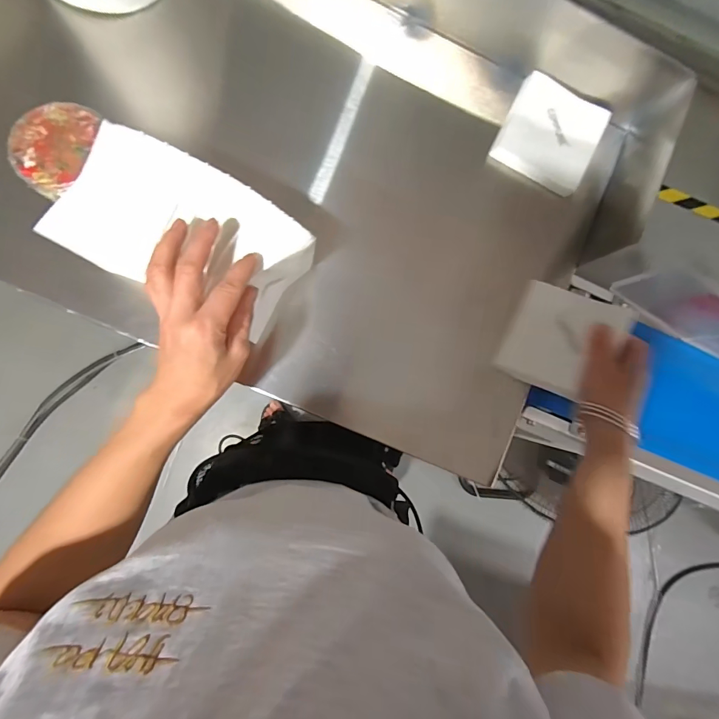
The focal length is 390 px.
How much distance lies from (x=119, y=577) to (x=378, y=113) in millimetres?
1102

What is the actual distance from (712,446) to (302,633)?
0.676 meters

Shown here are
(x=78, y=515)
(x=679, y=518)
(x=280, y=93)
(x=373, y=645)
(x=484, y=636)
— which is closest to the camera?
(x=373, y=645)

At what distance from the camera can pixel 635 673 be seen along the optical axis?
1362mm

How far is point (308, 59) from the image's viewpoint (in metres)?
0.920

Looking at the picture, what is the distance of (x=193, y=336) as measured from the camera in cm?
29.4

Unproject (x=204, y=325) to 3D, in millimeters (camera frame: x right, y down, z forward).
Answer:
(-116, -25, 294)

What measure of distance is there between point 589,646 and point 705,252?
1584 mm

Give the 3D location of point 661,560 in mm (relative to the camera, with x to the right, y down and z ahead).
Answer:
(1087, 724, 1412)

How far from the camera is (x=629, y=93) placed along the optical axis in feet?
1.598

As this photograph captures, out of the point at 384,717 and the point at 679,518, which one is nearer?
the point at 384,717

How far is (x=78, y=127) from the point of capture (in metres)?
0.360

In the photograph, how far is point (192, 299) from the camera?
0.994 feet

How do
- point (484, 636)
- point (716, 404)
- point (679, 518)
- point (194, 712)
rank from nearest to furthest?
point (194, 712) < point (484, 636) < point (716, 404) < point (679, 518)

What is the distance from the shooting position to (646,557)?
142.1 centimetres

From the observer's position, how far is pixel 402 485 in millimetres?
1323

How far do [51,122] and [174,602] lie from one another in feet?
1.370

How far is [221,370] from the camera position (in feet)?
1.046

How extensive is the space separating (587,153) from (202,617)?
0.609 metres

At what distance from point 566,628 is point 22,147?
0.626 meters

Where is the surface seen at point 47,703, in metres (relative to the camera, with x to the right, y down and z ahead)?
(-0.124, 0.136, 0.156)

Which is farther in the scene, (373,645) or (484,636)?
(484,636)

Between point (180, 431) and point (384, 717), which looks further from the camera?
point (180, 431)
